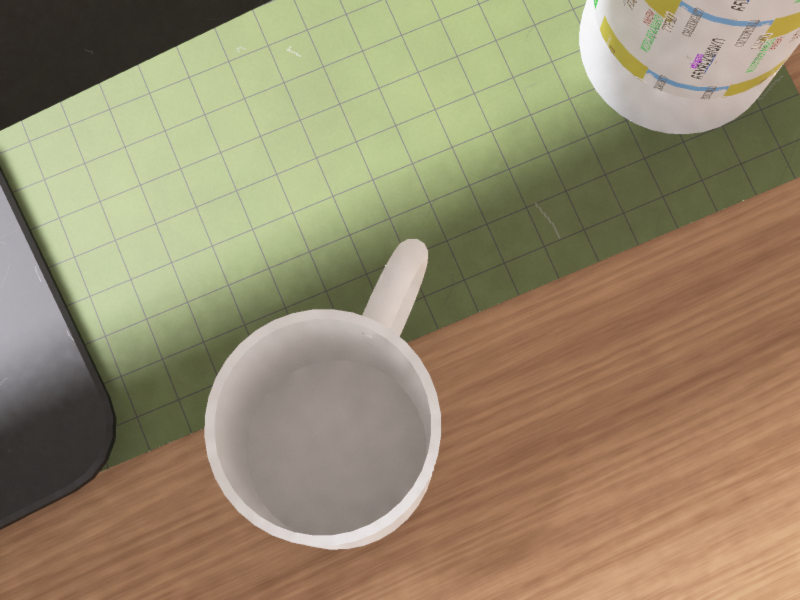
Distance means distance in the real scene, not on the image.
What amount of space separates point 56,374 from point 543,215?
18.9cm

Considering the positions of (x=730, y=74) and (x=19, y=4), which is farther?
(x=730, y=74)

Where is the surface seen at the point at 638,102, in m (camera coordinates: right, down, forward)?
(0.088, -0.073, 0.504)

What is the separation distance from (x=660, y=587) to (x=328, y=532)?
121mm

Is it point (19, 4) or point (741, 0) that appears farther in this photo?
point (741, 0)

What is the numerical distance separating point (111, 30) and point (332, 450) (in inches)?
7.53

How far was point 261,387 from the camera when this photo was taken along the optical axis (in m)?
0.481

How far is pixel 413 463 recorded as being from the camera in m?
0.495

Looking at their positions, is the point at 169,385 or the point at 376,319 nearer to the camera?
the point at 376,319

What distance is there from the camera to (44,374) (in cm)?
49.6

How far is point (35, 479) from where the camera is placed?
48.9 cm

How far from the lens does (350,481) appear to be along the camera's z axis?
0.494m

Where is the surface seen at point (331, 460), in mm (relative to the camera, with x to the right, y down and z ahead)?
(-25, 58, 496)

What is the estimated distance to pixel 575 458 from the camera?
50.1 cm

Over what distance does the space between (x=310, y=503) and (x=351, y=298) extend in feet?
0.254

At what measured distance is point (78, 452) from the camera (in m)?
0.491

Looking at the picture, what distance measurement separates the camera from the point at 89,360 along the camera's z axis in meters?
0.499
